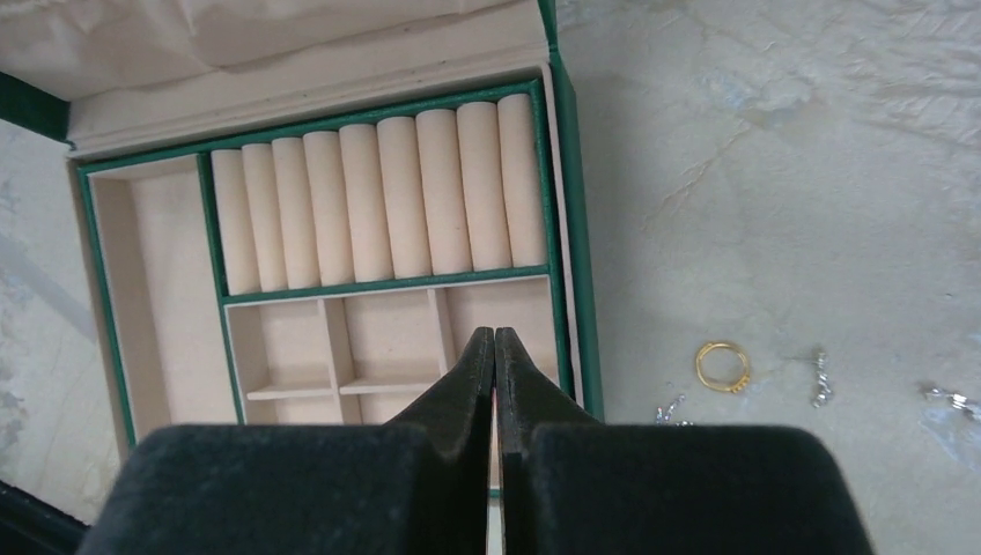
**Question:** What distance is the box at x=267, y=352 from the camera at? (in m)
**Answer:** 0.231

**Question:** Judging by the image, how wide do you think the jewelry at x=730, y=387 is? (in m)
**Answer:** 0.023

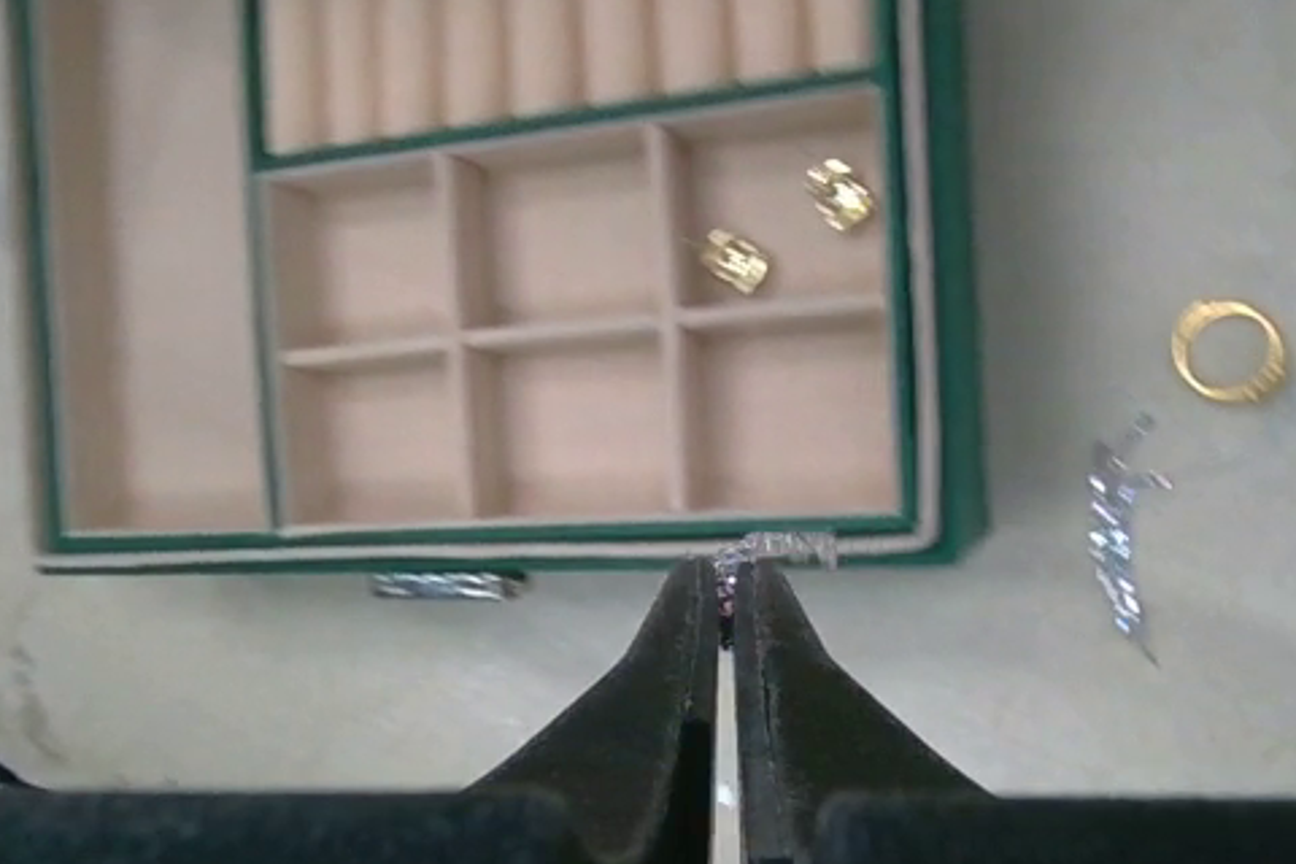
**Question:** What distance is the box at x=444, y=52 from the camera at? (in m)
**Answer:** 0.255

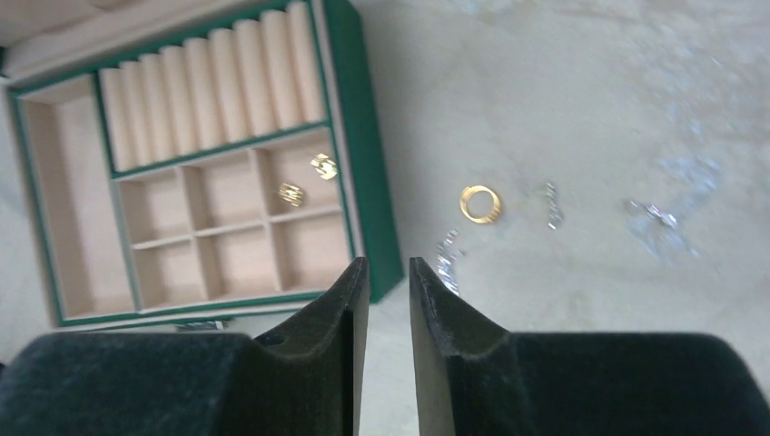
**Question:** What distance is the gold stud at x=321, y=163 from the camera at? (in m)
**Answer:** 0.214

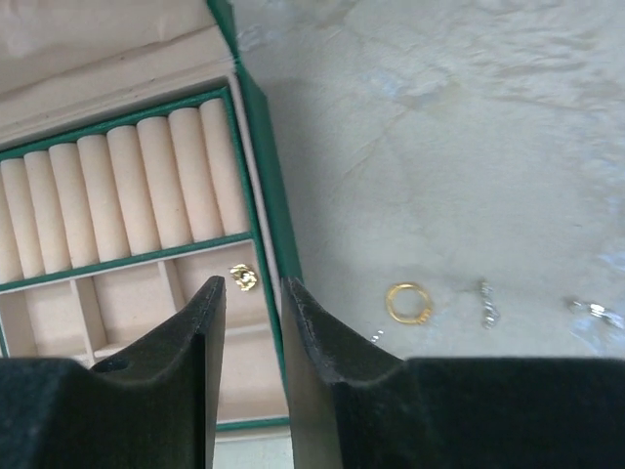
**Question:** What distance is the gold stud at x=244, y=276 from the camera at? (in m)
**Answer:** 0.206

